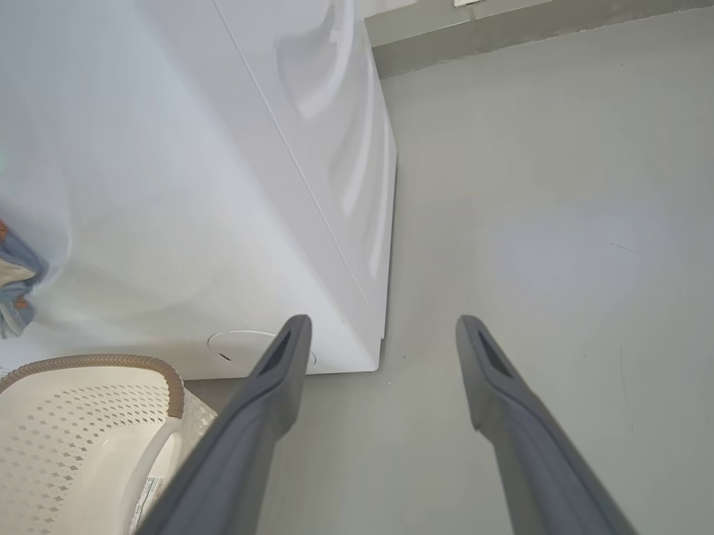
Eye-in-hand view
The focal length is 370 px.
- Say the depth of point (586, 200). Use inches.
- About 18 in from the camera.
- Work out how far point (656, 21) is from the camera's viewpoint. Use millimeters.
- Estimated at 642 mm.
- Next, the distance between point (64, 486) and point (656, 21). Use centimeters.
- Looks like 121 cm.
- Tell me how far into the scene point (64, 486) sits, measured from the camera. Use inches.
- Around 17 in.
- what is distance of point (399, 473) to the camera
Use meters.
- Around 0.34 m.
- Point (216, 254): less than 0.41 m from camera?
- yes
